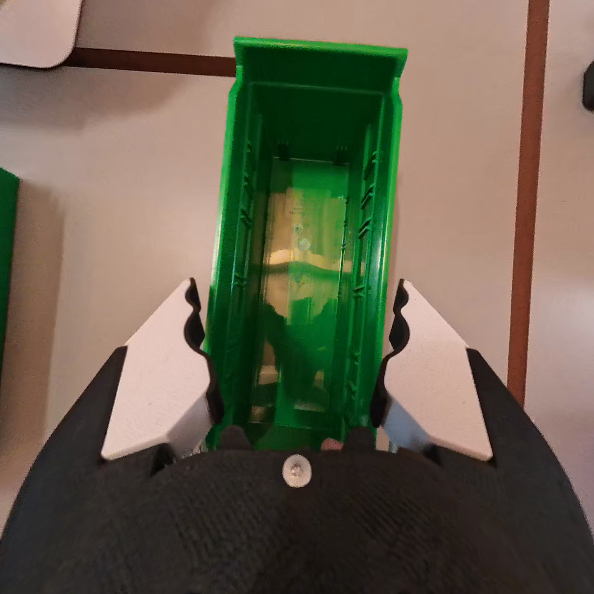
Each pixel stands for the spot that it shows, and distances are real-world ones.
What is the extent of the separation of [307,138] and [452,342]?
0.684 feet

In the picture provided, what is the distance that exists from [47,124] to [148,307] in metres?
0.217

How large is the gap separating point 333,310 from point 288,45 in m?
0.192

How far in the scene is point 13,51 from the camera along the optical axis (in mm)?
254

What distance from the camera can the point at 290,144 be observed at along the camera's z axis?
0.226m

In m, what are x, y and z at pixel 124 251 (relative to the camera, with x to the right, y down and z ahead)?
(-0.174, -0.046, 0.251)

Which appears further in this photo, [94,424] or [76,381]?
[76,381]

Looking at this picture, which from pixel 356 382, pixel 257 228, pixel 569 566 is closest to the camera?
pixel 569 566

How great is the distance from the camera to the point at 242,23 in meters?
0.256

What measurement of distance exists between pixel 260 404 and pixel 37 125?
0.362 metres

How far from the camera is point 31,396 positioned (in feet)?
0.811

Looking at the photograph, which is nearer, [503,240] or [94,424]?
[94,424]

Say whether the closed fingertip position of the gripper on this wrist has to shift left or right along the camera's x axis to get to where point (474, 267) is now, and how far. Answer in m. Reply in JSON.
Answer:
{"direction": "right", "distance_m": 0.175}

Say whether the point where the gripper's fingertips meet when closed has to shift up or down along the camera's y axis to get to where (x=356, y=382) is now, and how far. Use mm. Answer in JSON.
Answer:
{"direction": "down", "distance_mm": 71}

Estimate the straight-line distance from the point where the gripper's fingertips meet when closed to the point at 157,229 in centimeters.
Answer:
18.0

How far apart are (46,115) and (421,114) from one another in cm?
38.2

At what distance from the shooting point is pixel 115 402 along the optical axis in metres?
0.066

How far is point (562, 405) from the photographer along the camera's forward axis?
0.799ft

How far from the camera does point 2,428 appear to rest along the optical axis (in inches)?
9.70

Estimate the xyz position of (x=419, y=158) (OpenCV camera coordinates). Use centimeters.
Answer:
(12.3, -13.9, 25.0)

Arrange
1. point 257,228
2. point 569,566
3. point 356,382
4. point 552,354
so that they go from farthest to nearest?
point 552,354
point 257,228
point 356,382
point 569,566

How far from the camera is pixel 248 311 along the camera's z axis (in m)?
0.210

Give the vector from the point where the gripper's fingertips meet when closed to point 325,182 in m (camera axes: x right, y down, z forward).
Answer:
(0.028, -0.100, 0.095)

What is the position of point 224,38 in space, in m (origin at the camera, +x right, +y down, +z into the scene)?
(-0.075, -0.265, 0.256)

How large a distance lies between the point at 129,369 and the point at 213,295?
7.4cm

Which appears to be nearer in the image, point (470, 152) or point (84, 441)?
point (84, 441)

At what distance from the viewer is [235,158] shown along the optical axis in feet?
0.507
